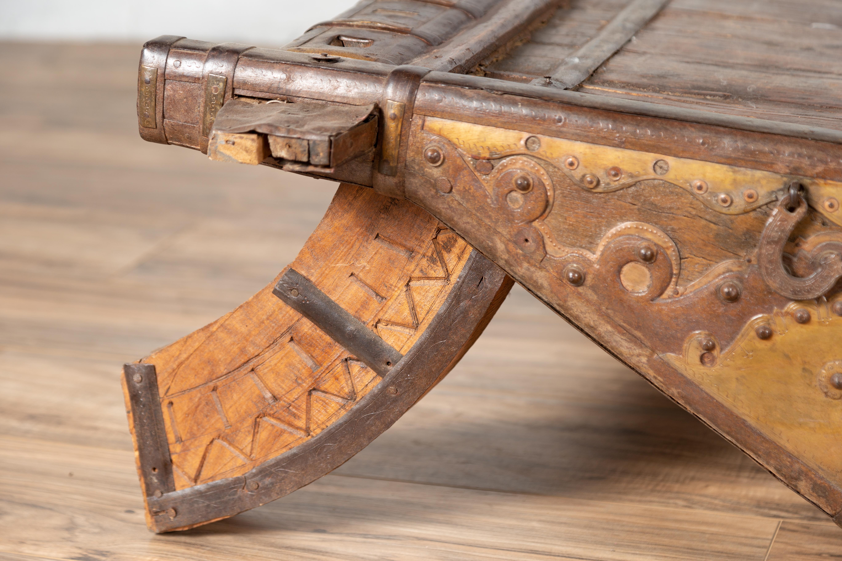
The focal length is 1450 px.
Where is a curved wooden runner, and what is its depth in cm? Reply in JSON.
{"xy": [299, 373], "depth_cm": 124.3}
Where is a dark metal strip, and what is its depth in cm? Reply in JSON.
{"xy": [359, 417], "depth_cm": 122.9}
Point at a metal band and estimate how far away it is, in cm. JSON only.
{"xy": [148, 430], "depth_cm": 128.2}
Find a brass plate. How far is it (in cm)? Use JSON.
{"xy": [391, 136], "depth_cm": 111.9}
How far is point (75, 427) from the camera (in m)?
1.48
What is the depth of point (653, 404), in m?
1.54
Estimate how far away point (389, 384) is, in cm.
121.9
